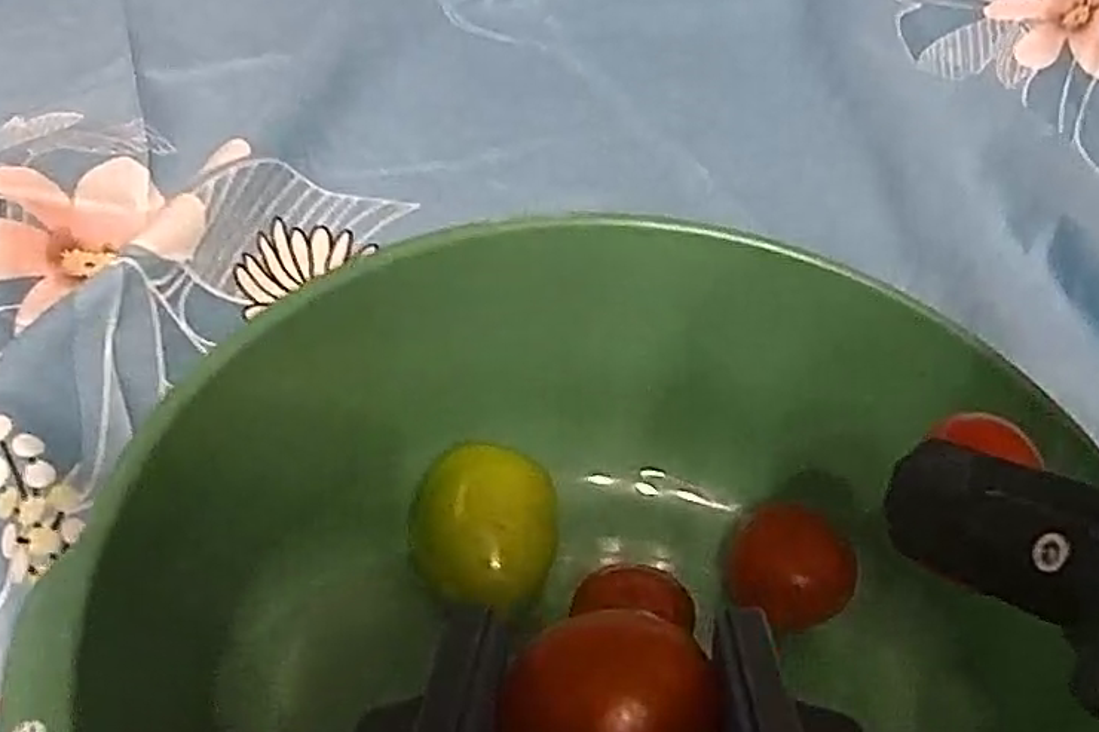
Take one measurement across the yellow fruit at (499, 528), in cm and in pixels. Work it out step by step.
Actual size ≈ 3.5 cm
Endpoints: (412, 510), (557, 540)
Size in the image = √((557 - 412)² + (540 - 510)²) = 148 px
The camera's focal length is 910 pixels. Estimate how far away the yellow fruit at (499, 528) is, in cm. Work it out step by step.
Distance = focal length × actual size / size in the image = 910 × 3.5 / 148 = 21.5 cm
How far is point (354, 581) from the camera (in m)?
0.207
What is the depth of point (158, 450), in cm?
14.3
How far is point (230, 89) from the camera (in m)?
0.332
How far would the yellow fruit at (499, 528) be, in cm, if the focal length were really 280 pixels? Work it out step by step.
Distance = focal length × actual size / size in the image = 280 × 3.5 / 148 = 6.6 cm
